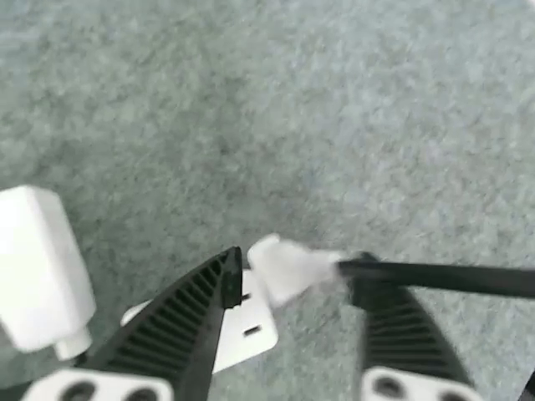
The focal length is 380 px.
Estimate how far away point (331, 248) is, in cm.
17.3
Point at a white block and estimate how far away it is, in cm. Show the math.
Position in the image: (42, 267)
Endpoints: (48, 190), (48, 346)
Span in pixels = 346 - 190 = 156 px
True span ≈ 5.2 cm
Depth = focal length * true span / span in pixels = 380 * 5.2 / 156 = 12.7 cm
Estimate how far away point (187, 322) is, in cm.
9.6
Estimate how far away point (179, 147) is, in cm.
16.2
